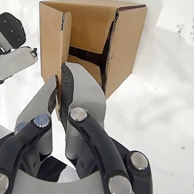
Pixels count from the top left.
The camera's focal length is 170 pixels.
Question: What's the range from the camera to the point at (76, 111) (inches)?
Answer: around 3.5 inches

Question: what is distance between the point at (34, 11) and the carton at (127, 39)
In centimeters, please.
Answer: around 19.0 centimeters

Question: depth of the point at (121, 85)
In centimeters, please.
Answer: around 23.7 centimeters

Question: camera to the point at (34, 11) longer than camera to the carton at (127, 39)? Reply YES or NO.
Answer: YES

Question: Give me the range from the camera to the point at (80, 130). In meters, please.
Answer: around 0.083 meters

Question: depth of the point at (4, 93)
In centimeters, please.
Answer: around 39.5 centimeters

